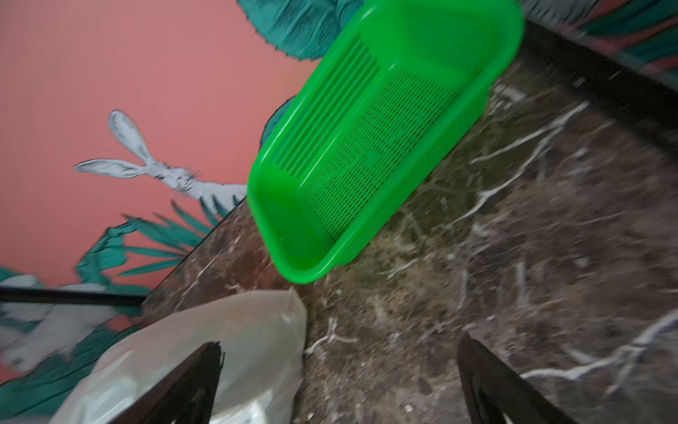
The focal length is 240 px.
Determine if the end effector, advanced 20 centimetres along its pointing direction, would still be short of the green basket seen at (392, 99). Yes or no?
yes
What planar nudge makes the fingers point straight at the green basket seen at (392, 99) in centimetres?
right: 9 centimetres / up: 8 centimetres
